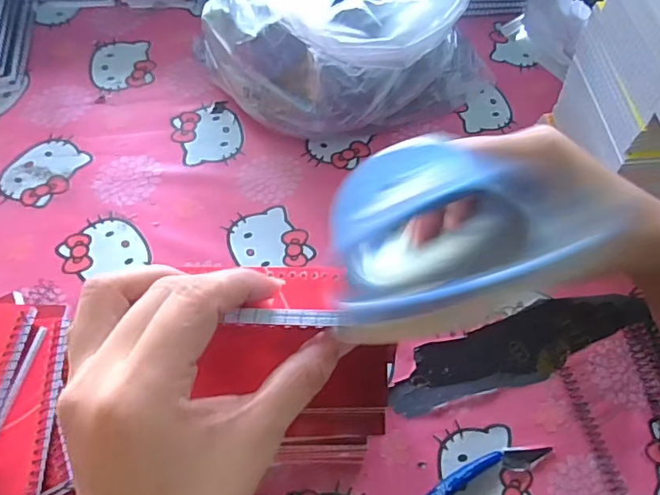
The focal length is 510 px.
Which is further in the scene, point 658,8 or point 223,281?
point 658,8

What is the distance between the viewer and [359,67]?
0.466m

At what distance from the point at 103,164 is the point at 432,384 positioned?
417 millimetres

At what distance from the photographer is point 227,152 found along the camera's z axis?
0.584 metres

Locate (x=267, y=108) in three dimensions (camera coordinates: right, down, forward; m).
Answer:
(-0.060, -0.142, 0.522)

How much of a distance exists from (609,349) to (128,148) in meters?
0.541

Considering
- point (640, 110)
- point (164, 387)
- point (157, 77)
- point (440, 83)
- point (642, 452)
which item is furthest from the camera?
point (157, 77)

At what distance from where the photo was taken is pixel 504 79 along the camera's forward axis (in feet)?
2.008

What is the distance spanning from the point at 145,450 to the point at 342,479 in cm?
29.3

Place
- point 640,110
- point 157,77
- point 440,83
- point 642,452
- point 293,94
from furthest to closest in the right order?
point 157,77 > point 440,83 > point 293,94 > point 642,452 > point 640,110

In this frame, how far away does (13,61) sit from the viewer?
63.5 cm

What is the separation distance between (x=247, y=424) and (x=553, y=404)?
0.338m

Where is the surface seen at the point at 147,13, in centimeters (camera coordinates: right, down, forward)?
(-23.3, -30.7, 68.9)

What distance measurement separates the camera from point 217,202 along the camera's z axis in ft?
1.836

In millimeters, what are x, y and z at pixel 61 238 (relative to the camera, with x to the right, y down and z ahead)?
(-261, -11, 549)

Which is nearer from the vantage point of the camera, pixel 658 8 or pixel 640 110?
pixel 658 8

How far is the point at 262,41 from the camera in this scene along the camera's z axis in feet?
1.554

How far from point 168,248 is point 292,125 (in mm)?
176

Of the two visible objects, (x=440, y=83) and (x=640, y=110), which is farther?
(x=440, y=83)

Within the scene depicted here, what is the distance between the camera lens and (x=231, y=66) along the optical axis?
1.742 ft

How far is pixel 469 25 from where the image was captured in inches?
25.44

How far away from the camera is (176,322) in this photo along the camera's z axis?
18.2 cm

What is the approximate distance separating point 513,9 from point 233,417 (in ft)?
2.069
